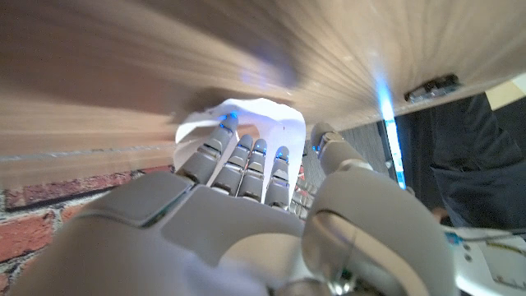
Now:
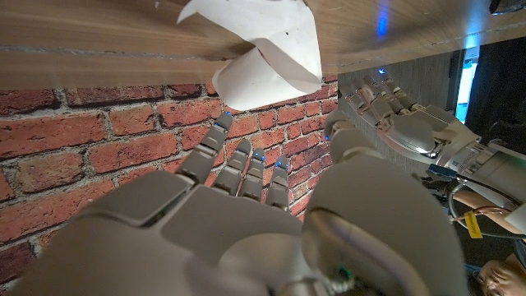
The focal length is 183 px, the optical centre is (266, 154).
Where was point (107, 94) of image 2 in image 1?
[63, 189]
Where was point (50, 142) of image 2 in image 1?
out of view
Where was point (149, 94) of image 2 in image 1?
[115, 181]
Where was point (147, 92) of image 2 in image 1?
[113, 180]
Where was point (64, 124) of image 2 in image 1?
out of view
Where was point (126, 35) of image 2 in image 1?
[117, 138]
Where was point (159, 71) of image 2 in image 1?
[136, 160]
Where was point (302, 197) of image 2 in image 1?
hidden
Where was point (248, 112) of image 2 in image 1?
hidden
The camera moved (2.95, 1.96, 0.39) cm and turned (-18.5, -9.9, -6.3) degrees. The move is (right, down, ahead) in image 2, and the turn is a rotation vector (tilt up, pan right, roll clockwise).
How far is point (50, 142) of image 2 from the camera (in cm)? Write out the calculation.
In image 1: out of view, so can't triangulate
Estimated depth: about 35.8 cm
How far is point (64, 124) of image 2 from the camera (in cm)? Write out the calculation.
In image 1: out of view, so can't triangulate
Estimated depth: about 36.8 cm
